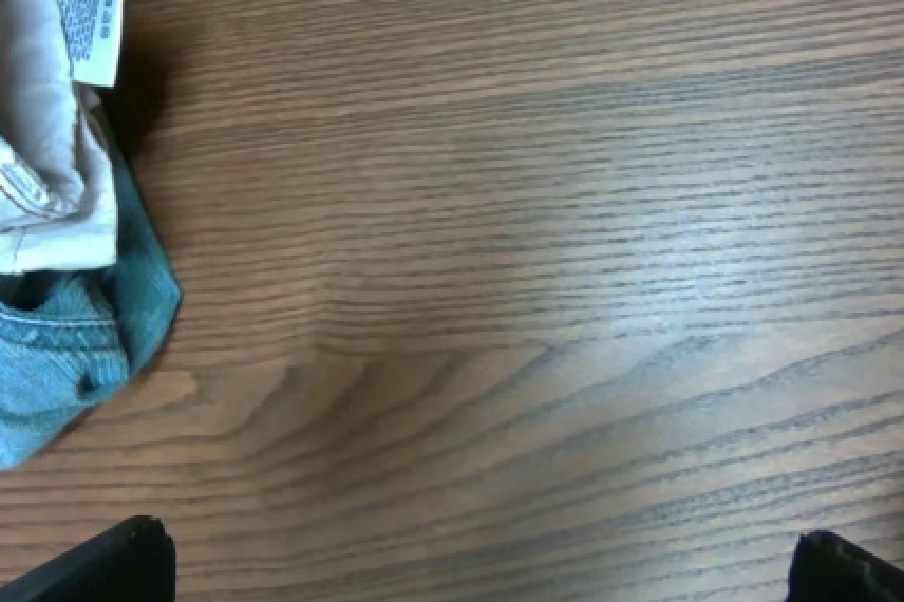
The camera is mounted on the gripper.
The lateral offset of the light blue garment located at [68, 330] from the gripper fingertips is 5in left.
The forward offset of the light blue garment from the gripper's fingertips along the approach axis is 4in.
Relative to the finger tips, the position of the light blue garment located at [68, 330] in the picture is higher.
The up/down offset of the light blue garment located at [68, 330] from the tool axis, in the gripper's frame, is 1in down.
